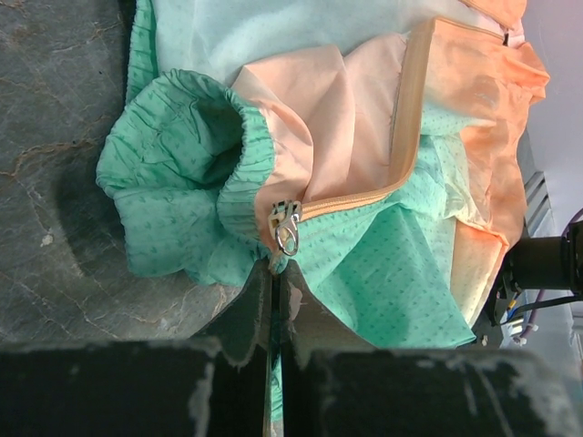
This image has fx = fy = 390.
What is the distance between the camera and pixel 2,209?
13.3 cm.
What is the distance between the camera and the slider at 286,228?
13.4 cm.
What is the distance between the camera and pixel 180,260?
14.7 cm.
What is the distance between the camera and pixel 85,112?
15.6 cm.
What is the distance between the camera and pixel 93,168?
15.6 cm.
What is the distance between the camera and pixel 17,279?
13.4 cm.
